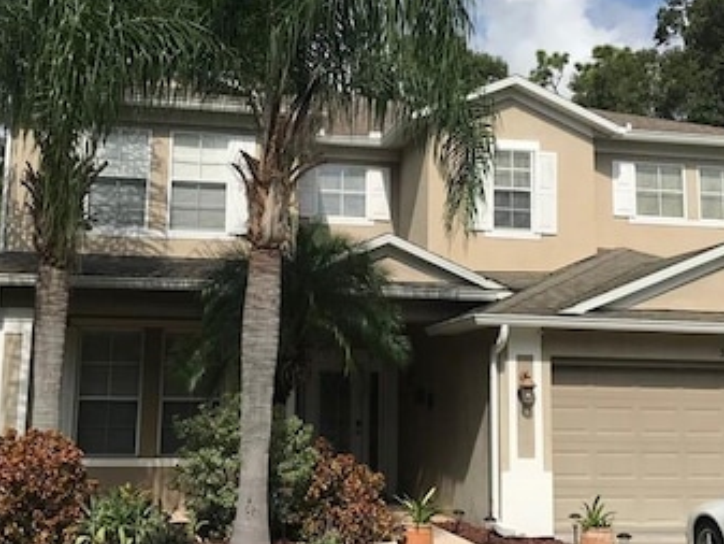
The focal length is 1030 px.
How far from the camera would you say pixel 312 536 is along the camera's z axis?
38.7 ft

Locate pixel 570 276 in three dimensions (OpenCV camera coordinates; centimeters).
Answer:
(323, 6, 1603)

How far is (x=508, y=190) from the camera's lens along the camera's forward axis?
1774 cm

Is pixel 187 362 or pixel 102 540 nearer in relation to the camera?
pixel 102 540

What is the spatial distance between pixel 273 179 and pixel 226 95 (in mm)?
1206

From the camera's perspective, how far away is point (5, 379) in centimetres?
1508

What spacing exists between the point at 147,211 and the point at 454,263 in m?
5.08

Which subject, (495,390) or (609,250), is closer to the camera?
(495,390)

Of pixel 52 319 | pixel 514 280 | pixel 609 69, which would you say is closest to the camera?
pixel 52 319

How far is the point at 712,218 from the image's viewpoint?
18964mm

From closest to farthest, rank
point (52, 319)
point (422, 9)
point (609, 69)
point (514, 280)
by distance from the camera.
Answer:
point (422, 9), point (52, 319), point (514, 280), point (609, 69)

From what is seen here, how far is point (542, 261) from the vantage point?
17.7 m

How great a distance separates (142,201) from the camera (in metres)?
17.0

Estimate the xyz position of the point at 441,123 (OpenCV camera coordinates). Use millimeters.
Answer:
(845, -1578, 10919)

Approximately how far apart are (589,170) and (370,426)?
593 centimetres

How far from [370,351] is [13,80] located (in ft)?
18.6

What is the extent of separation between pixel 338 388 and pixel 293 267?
5.16 metres

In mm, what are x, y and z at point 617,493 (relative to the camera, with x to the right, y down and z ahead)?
(3531, 3046, 14409)

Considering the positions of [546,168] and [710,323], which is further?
[546,168]

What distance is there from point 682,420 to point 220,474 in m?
6.73

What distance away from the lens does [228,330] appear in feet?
44.2

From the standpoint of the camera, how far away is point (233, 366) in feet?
45.2

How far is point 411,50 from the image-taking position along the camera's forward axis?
34.1 feet
